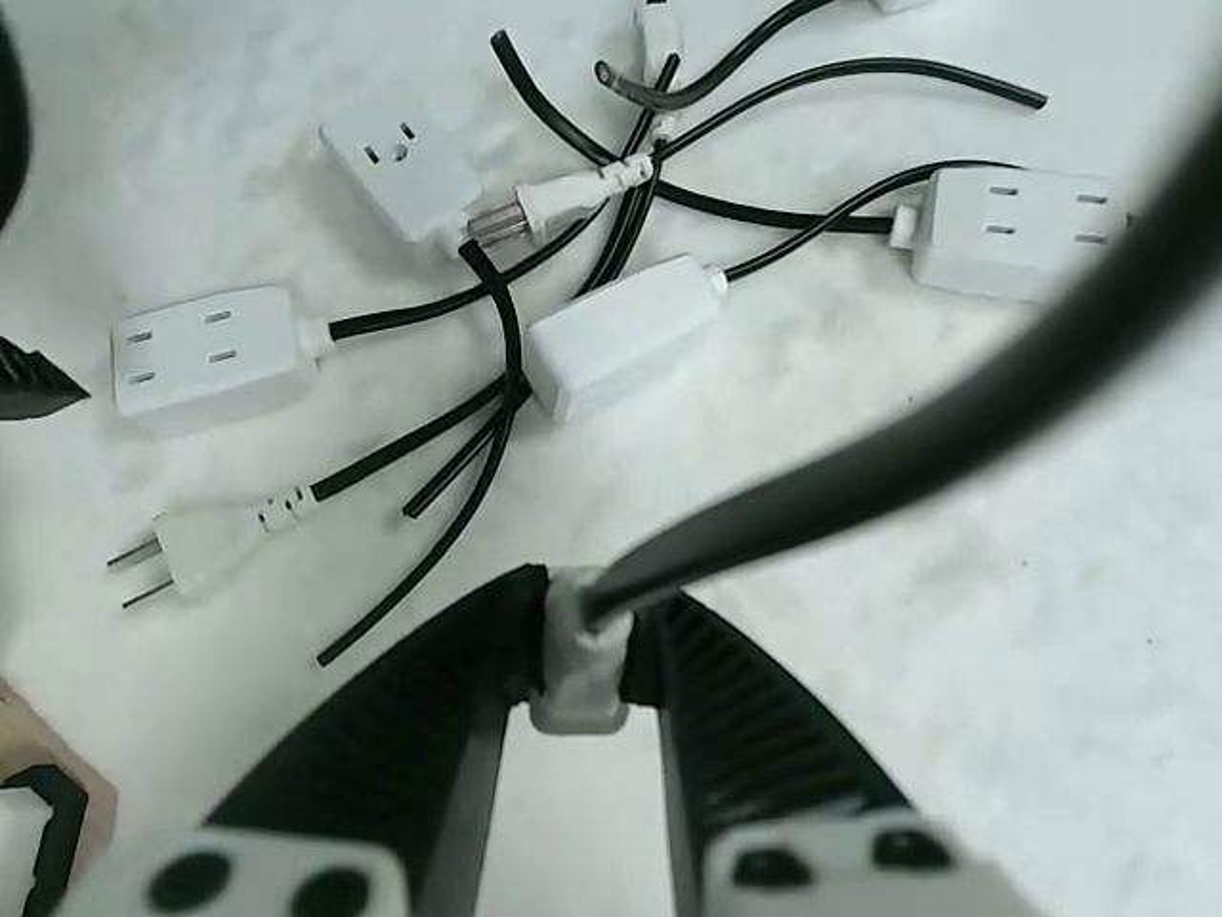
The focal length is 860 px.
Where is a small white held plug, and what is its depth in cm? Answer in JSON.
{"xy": [577, 669], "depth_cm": 12.2}
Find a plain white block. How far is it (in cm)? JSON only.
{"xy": [621, 335], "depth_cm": 20.8}
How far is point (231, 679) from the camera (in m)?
0.217
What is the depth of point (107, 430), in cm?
23.8
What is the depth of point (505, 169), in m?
0.258
